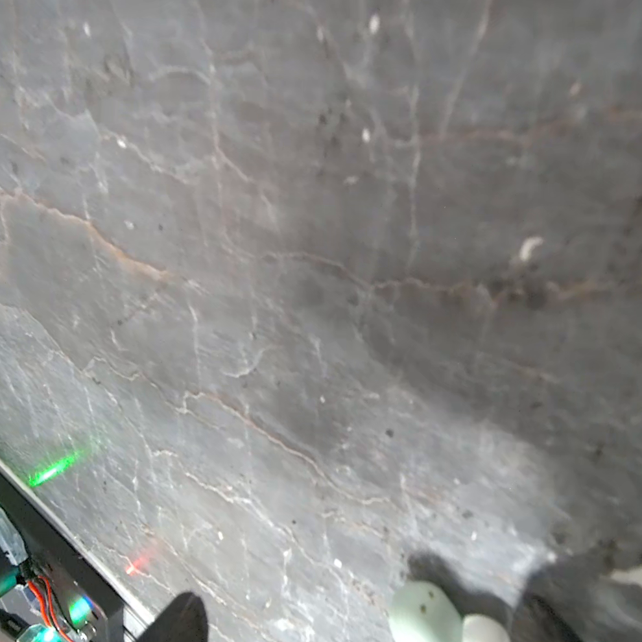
<question>Relative to the TCP, is the loose mint earbud at 427,630 off to the right?</question>
<answer>Yes</answer>
